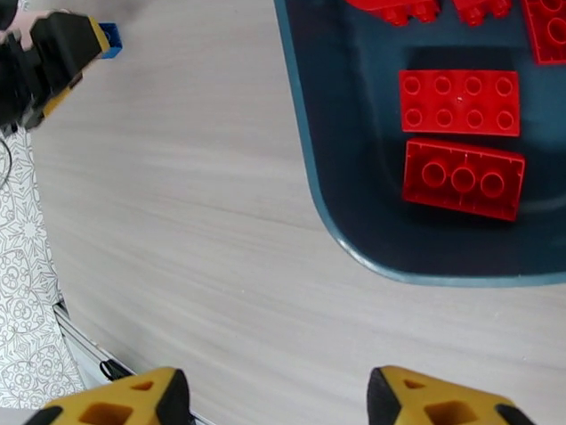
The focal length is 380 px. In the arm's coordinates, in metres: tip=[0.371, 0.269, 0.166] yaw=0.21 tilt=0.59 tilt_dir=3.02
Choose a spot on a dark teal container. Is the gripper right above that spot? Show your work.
Dark teal container: at (308, 148)
Where the gripper would land: (395, 259)
Offset right in the picture ≈ -0.041 m
Offset up in the picture ≈ 0.048 m
Picture right, in the arm's axes = (cos(yaw), sin(yaw)) = (cos(0.21), sin(0.21)) = (0.978, 0.208)
Picture up, in the arm's axes = (-sin(yaw), cos(yaw)) = (-0.208, 0.978)
Move = offset right * picture right + offset up * picture up = -0.041 * (0.978, 0.208) + 0.048 * (-0.208, 0.978) = (-0.050, 0.038) m
New position = tip + move = (0.371, 0.269) + (-0.050, 0.038) = (0.321, 0.307) m
Distance to move = sqrt((-0.050)^2 + 0.038^2) = 0.063 m
Lined up (within 0.02 m)? 0.063 >= 0.02, so no
